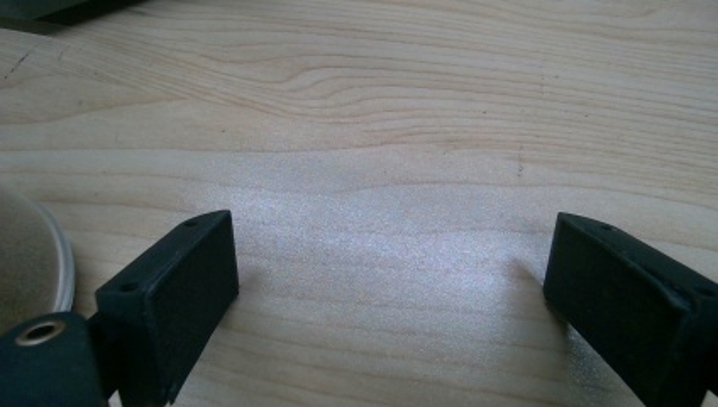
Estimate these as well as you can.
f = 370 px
[request] What's the depth of the desk located at <407, 109> in this frame? Tell me briefly.
[reply] 6.5 inches or so.
[request] Ranking the spot at <564, 304> and the spot at <417, 61> by distance from the camera, which comes out farther? Answer in a sentence.
[reply] The spot at <417, 61> sits farther back.
[request] Which sits closer to the camera, the spot at <236, 39> or the spot at <551, 280>, in this frame? Answer in a sentence.
[reply] I'd say the spot at <551, 280>.
